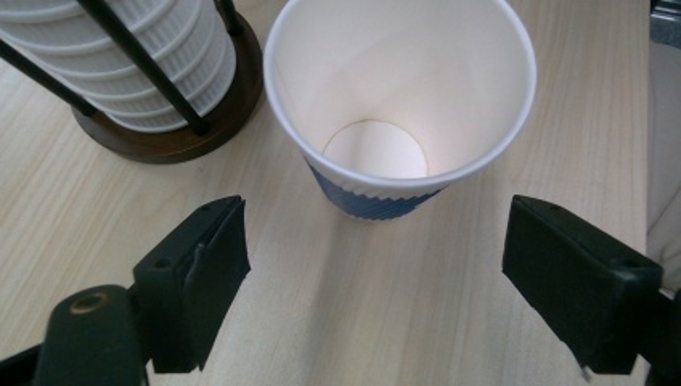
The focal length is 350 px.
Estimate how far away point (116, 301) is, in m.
0.062
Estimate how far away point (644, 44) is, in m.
0.217
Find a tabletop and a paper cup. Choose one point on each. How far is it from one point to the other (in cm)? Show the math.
Tabletop: pixel (97, 224), depth ≈ 17.9 cm
Paper cup: pixel (399, 103), depth ≈ 17.3 cm
Gap in the image plane ≈ 16.6 cm
Depth gap = 17.9 − 17.3 = 0.6 cm
Total distance = √(gap in the image plane² + depth gap²) = √(16.6² + 0.6²) = 16.6 cm
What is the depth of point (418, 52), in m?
0.141
